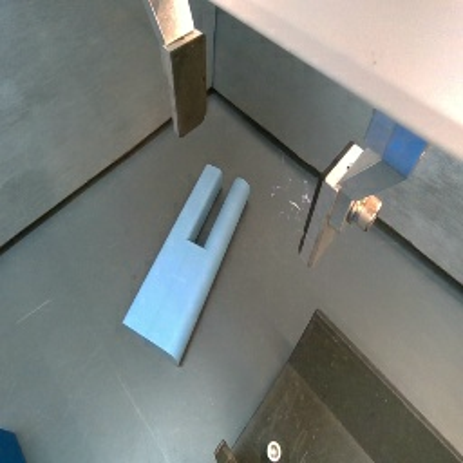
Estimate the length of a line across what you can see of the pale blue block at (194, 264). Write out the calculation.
Actual size: about 5.2 cm
Edges: (161, 249), (215, 274)
Size in pixels = sqrt((215 - 161)^2 + (274 - 249)^2) = 60 px
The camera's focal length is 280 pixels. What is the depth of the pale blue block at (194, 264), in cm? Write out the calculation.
Distance from the camera = focal length * actual size / size in pixels = 280 * 5.2 / 60 = 24.3 cm
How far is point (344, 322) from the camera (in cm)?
24.4
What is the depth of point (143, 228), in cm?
29.2
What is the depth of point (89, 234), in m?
0.289
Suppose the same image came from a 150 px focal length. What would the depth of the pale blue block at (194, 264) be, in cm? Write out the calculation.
Distance from the camera = focal length * actual size / size in pixels = 150 * 5.2 / 60 = 13.0 cm
